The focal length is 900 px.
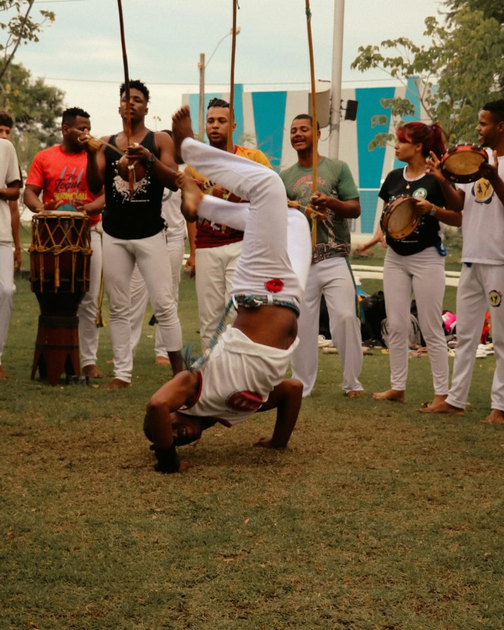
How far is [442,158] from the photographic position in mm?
6332

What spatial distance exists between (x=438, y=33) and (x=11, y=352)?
13.0 metres

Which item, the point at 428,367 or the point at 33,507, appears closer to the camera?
the point at 33,507

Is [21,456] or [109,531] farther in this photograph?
[21,456]

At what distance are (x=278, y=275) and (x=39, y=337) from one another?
3377 mm

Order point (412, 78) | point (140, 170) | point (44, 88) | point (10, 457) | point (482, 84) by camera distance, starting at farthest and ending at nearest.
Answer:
point (44, 88) > point (412, 78) > point (482, 84) > point (140, 170) > point (10, 457)

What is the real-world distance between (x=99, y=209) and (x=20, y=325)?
4.59m

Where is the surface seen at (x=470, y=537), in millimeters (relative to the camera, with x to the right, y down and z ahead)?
(982, 1000, 4039)

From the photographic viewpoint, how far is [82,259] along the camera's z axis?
25.3 feet

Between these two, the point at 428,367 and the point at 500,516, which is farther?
the point at 428,367

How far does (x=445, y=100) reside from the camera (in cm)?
2048

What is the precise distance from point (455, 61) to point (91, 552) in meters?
16.0

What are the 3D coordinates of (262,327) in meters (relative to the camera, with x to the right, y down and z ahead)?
(0.06, 0.07, 4.95)

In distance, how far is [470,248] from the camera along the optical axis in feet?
21.9

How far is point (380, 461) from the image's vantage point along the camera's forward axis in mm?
5387

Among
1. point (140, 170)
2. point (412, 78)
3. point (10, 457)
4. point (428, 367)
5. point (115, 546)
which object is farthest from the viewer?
point (412, 78)

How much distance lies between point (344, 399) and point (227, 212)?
277 centimetres

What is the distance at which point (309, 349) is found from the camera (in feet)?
24.7

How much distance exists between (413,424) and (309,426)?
2.56 ft

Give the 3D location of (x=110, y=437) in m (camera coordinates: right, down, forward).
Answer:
(-0.91, 0.79, 5.78)

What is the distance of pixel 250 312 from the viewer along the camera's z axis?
4980 millimetres

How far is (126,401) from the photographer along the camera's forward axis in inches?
273

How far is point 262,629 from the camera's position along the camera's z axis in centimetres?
310
